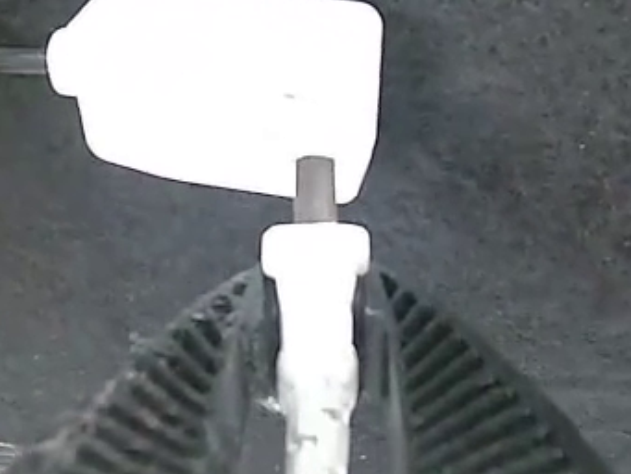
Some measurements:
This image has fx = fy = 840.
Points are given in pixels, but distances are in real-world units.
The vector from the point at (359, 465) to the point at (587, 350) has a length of 7.0 centimetres.
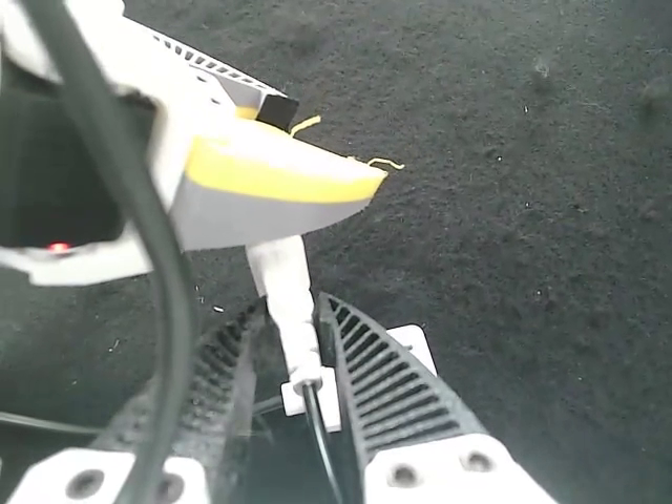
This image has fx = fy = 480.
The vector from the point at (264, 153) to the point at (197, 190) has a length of 1.6 centimetres.
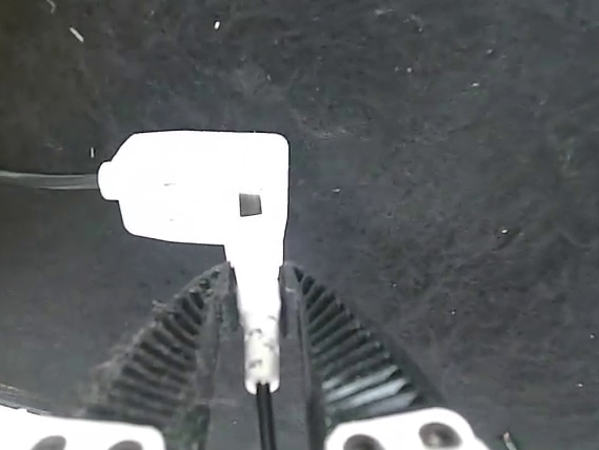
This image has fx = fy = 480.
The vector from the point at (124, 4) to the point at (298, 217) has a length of 7.7 centimetres.
